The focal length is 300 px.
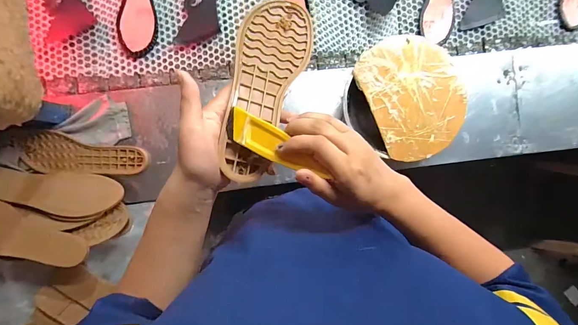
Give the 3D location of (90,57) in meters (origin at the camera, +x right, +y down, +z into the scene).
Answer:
(-0.420, -0.225, 0.679)

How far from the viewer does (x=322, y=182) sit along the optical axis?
27.5 centimetres

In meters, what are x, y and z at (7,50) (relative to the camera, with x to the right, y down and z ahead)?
(-0.435, -0.173, 0.505)

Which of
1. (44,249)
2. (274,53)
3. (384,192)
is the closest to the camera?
(384,192)

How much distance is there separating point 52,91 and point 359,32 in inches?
26.94

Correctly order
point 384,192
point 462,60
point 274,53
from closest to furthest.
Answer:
point 384,192
point 274,53
point 462,60

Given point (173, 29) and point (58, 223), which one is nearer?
point (58, 223)

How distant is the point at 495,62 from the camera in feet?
2.115

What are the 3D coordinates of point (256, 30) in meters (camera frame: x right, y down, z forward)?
(-0.037, -0.159, 0.364)

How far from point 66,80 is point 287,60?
1.861 feet

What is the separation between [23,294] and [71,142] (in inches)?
13.32

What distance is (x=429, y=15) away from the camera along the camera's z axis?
66.2 centimetres

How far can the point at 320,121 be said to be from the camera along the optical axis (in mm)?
275

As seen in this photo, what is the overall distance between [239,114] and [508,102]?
647mm

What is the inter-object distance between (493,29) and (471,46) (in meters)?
0.060

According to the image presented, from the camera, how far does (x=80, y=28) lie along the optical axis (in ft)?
2.254

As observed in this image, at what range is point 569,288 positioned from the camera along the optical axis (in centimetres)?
142.3

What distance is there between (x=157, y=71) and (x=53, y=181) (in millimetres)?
304

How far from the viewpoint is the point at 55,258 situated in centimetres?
58.6

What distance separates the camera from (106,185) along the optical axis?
0.638 m

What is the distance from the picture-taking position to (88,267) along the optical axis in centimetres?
64.7

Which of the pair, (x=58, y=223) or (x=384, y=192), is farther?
(x=58, y=223)

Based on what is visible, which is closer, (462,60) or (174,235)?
(174,235)
